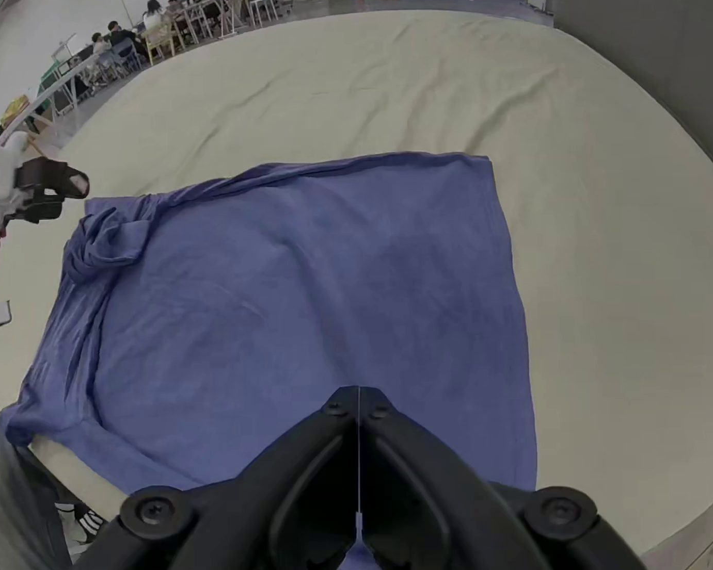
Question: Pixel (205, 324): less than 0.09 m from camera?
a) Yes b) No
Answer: b

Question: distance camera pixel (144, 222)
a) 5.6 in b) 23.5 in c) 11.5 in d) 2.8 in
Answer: c

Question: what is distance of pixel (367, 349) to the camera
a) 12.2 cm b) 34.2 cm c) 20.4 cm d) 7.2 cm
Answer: c

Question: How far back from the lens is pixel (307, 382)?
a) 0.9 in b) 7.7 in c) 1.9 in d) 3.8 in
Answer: b

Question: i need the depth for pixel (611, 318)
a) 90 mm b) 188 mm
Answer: b

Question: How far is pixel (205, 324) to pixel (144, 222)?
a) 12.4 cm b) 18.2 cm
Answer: b

